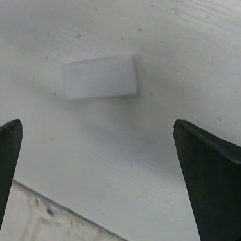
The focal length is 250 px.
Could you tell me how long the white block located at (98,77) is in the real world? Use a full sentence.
Based on the photo, the length of the white block located at (98,77) is estimated at 2.6 inches.

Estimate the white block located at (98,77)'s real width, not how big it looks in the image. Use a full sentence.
The physical width of the white block located at (98,77) comes out to 1.3 inches.

